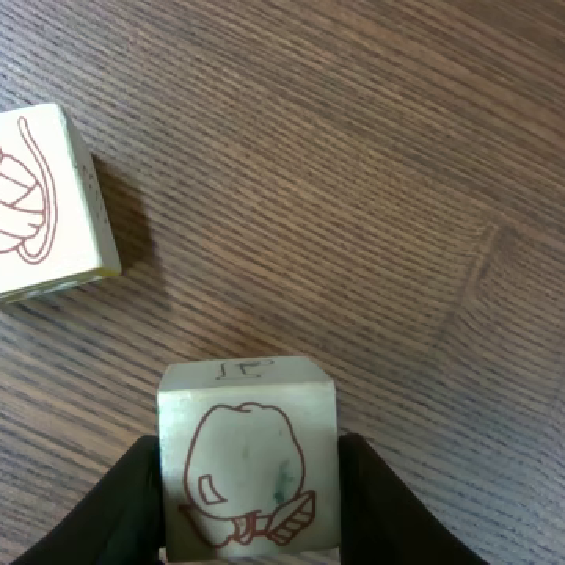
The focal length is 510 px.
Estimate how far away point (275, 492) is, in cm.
8.5
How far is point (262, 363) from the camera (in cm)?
10.3
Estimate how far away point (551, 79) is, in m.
0.135
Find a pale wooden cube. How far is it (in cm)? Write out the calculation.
Location: (247, 408)
Opposite edges: (160, 463), (336, 452)
Apparent span = √((336 − 160)² + (463 − 452)²) = 176 px
Physical span ≈ 2.9 cm
Depth = focal length × physical span ÷ apparent span = 510 × 2.9 ÷ 176 = 8.4 cm
